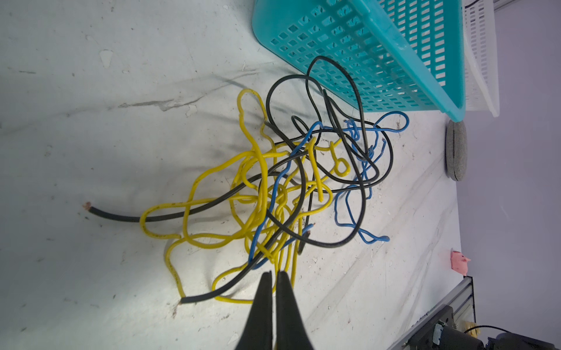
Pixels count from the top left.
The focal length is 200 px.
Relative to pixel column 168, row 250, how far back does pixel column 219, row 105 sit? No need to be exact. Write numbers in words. three centimetres
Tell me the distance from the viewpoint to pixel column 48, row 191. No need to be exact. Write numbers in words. eleven centimetres
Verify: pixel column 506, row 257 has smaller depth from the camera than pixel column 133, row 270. nope
